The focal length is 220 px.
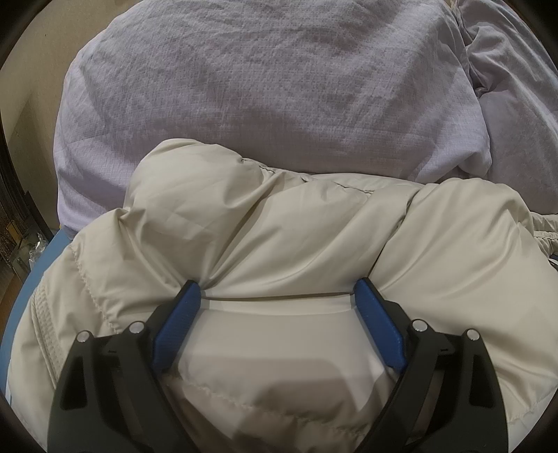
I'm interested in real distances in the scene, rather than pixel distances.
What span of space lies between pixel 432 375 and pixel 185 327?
103 mm

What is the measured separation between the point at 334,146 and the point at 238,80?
0.084m

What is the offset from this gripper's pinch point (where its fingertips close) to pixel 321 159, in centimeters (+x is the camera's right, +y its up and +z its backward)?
(3.1, 8.4, -1.5)

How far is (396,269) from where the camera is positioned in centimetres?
10.4

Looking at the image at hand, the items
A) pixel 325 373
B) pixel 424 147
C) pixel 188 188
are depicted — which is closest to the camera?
pixel 325 373

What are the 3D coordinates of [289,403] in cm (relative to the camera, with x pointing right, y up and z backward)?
(0.5, -7.0, -6.5)

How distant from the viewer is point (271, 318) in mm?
104

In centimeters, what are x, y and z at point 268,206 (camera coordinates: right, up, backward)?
(-0.5, 1.2, -11.1)

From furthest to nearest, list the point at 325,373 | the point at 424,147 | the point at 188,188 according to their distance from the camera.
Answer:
1. the point at 424,147
2. the point at 188,188
3. the point at 325,373

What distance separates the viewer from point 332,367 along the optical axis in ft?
0.253

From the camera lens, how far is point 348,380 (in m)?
0.070

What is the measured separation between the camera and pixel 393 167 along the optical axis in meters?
0.145

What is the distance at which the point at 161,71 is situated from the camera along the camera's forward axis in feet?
0.386

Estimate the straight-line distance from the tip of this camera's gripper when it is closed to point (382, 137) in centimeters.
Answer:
12.7

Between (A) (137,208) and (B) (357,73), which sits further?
(B) (357,73)

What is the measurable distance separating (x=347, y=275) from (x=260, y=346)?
57 millimetres

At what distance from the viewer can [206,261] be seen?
10.6cm

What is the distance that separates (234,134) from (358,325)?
0.474 feet

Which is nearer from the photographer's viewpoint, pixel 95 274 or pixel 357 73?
pixel 95 274

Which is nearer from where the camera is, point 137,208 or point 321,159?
point 137,208

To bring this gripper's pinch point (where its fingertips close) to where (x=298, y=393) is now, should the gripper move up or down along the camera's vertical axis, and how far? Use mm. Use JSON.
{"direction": "down", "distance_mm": 32}

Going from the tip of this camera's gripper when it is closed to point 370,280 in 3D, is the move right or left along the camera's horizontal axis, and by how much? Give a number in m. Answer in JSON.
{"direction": "right", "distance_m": 0.050}

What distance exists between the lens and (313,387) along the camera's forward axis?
2.74 inches

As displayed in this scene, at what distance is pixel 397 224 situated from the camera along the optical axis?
0.349 ft

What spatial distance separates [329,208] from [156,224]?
8.9 centimetres

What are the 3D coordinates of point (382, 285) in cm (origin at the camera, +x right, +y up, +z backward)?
(6.0, -3.3, -10.9)

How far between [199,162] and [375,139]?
0.120m
